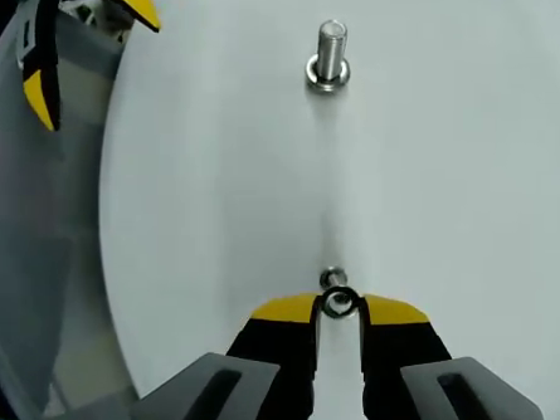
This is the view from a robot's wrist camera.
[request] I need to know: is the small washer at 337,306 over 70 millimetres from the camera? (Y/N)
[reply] Y
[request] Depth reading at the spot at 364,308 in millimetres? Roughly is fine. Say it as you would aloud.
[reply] ninety-seven millimetres
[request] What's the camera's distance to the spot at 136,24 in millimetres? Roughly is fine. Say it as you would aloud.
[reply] two hundred forty millimetres
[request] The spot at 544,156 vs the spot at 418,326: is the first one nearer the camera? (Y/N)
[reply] N
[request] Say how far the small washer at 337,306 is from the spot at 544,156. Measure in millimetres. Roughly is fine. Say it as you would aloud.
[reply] two hundred sixty-seven millimetres
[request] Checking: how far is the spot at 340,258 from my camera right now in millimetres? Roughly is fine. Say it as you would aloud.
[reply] one hundred ninety-one millimetres
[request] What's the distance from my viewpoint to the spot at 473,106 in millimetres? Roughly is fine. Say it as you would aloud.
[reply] one hundred eighty-six millimetres
